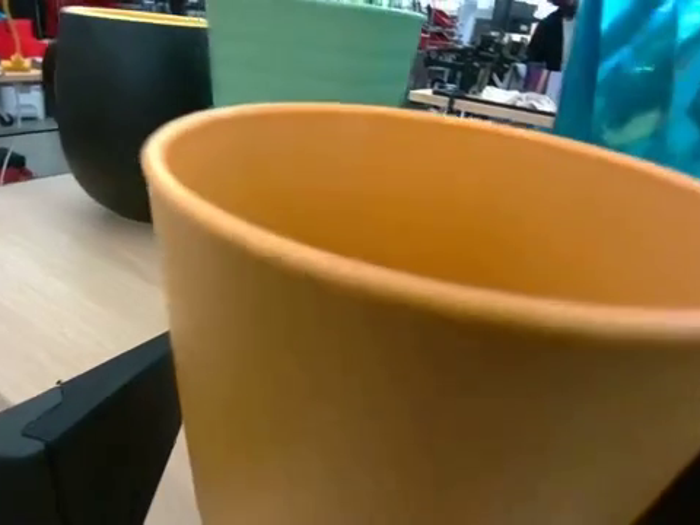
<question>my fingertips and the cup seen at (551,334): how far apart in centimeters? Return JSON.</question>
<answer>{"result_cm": 7.5}</answer>
